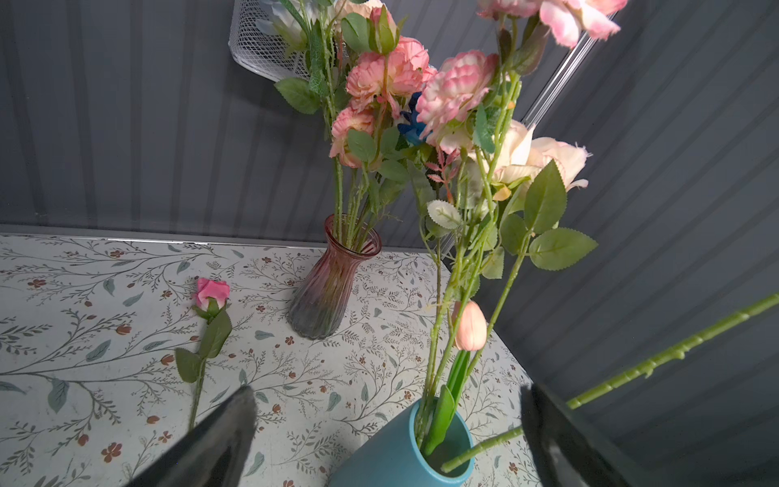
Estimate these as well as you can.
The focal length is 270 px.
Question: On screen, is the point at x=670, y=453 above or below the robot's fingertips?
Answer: below

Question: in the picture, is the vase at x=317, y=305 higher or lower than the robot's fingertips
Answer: higher

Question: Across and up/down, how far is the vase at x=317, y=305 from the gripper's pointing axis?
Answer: left: 0.122 m, down: 0.212 m

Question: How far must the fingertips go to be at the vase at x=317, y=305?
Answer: 0.395 m

